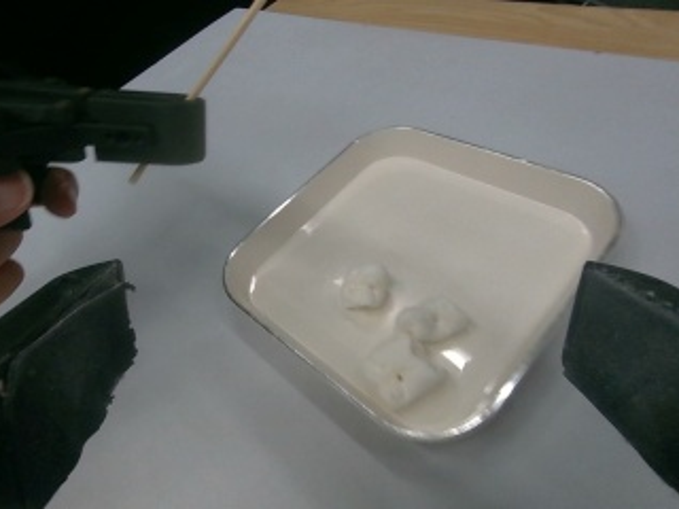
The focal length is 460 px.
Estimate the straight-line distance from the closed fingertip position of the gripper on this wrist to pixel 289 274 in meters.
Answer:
0.142

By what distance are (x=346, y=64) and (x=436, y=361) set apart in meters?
0.280

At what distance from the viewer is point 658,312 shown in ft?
0.241

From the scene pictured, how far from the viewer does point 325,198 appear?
0.914ft

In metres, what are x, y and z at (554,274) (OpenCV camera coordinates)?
(0.097, 0.009, 0.218)

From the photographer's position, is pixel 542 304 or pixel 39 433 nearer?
pixel 39 433

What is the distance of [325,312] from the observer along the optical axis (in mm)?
231

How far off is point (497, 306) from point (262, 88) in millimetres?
287

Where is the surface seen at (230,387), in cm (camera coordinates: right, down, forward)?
(-5.3, 6.4, 21.7)

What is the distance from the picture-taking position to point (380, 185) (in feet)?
0.925

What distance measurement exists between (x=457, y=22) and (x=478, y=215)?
0.265 m

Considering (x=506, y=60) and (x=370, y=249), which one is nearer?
(x=370, y=249)

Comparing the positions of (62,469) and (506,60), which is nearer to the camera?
(62,469)

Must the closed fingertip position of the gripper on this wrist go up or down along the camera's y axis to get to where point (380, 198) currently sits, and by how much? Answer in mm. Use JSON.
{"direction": "up", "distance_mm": 40}

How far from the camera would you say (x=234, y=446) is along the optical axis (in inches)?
7.80

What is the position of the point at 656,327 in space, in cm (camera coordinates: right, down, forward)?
(4.8, 1.1, 7.4)

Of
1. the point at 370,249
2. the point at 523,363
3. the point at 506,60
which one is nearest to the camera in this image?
the point at 523,363

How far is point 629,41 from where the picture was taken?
0.351 m

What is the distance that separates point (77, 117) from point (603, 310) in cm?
16.0

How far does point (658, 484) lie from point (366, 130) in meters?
0.245

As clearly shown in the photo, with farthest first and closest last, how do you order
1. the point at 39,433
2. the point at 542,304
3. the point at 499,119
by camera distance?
1. the point at 499,119
2. the point at 542,304
3. the point at 39,433

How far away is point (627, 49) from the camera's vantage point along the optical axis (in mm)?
345

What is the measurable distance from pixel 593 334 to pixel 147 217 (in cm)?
29.7

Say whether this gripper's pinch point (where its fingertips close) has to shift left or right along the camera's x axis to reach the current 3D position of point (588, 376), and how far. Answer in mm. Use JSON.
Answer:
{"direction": "right", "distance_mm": 46}

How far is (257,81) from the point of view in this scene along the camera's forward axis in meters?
0.407

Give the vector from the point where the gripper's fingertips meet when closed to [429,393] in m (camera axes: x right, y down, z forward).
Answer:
(0.037, 0.050, 0.078)

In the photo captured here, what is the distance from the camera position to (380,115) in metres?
0.330
